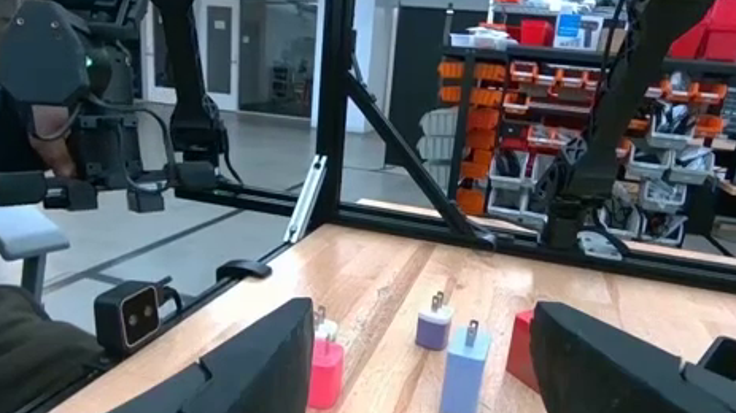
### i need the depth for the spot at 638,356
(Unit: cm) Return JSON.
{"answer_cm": 7.5}

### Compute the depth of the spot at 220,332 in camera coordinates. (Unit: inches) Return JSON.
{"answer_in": 18.7}

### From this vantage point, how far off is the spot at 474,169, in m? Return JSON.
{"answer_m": 2.444}

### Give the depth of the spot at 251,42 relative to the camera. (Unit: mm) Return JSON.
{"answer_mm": 4874}

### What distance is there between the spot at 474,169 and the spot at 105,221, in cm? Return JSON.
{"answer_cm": 207.4}

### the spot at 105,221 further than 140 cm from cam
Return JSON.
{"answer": true}

